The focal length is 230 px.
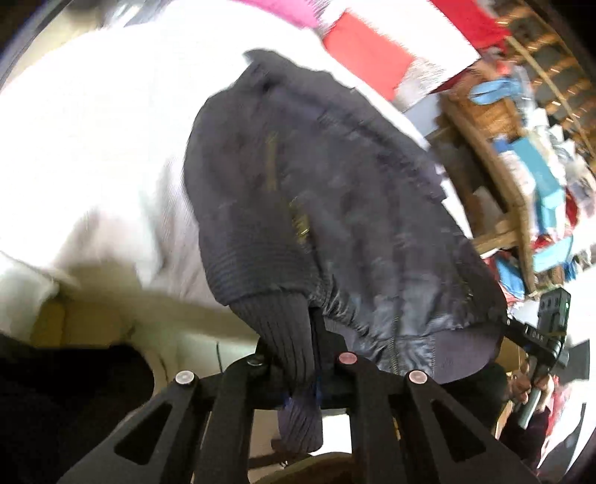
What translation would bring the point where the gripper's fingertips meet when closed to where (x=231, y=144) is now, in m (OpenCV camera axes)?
(-0.052, -0.123, 0.031)

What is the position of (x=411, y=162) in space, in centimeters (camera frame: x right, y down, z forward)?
(19.9, -16.3, 34.0)

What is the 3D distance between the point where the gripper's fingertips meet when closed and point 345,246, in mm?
91

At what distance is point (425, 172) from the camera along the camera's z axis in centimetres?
36.5

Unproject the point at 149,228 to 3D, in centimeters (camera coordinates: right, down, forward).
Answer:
(-11.3, -2.1, 14.8)

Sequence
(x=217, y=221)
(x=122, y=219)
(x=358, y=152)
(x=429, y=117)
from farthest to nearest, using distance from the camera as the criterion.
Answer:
(x=429, y=117) → (x=358, y=152) → (x=122, y=219) → (x=217, y=221)

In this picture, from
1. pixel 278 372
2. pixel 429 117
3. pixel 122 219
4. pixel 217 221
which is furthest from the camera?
pixel 429 117

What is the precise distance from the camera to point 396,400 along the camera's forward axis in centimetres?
6.2

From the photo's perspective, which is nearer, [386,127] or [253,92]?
[253,92]

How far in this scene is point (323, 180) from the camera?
214 millimetres

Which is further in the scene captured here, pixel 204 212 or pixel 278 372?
pixel 204 212

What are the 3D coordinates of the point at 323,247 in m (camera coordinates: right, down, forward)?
(0.022, -0.007, 0.188)

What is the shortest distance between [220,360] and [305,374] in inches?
21.50

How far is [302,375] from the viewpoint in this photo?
0.077 metres

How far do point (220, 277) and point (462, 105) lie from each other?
1.110 m

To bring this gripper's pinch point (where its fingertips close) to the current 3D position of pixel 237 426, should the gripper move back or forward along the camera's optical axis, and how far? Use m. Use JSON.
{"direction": "back", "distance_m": 0.086}

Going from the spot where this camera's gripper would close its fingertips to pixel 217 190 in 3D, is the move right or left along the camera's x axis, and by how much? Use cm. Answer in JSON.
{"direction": "left", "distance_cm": 4.8}

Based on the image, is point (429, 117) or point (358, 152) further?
point (429, 117)

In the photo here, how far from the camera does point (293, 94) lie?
23.8 centimetres

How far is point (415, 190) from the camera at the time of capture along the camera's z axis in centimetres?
33.5

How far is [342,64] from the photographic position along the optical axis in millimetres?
631

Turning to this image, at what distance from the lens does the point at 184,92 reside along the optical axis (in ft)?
0.639

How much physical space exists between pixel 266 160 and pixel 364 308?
15.4 centimetres

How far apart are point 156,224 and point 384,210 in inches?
9.33

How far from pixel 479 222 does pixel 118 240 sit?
1.130m

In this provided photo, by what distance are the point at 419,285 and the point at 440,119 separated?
4.154ft

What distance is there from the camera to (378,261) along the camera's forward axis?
216mm
